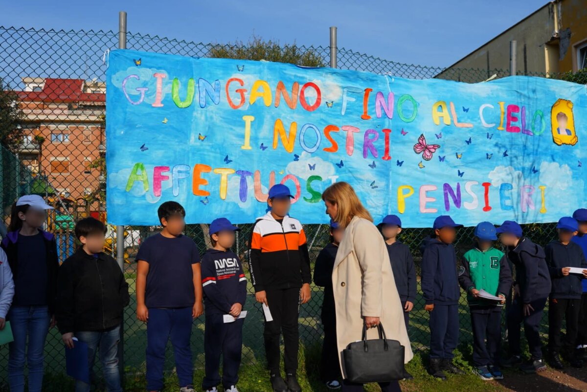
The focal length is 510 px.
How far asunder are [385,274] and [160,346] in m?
1.91

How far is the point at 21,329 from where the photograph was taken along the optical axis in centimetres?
380

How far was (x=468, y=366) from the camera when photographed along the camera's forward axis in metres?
5.30

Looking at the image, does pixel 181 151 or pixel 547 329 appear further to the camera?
pixel 547 329

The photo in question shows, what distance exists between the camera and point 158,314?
404 centimetres

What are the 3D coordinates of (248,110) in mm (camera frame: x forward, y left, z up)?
(4820, 422, 805)

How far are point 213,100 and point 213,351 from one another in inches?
87.7

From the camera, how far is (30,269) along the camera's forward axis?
3.83 m

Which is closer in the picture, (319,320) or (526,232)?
(319,320)

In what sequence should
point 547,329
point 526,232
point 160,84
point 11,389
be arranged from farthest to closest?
point 526,232 → point 547,329 → point 160,84 → point 11,389

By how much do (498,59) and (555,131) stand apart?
13.0 m

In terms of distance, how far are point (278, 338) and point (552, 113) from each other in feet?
14.6

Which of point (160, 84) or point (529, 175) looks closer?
point (160, 84)

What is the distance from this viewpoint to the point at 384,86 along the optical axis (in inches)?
213

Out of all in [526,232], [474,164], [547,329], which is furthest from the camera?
[526,232]

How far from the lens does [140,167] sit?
439 centimetres

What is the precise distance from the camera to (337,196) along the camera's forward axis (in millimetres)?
3514

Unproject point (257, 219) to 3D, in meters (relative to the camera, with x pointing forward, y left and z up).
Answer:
(4.50, 0.32, -0.20)

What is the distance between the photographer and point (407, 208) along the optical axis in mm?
5457

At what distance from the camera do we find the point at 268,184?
4.86 metres

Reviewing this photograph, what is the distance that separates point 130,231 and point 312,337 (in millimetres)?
2427

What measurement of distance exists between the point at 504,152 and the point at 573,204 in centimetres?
125

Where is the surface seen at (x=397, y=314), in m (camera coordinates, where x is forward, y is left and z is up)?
(3.41, -0.70, -0.79)
